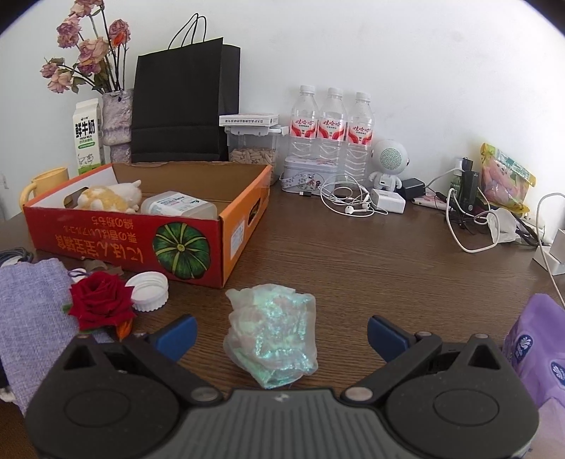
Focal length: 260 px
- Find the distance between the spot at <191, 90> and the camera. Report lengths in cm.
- 45.6 centimeters.
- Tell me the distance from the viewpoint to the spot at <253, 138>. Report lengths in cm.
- 48.4 centimeters.
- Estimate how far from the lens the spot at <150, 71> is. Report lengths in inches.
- 17.6 inches.
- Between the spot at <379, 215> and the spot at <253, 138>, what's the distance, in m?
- 0.284 meters.
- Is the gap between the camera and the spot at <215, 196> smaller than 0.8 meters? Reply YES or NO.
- YES.
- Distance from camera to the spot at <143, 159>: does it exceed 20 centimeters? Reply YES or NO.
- YES.
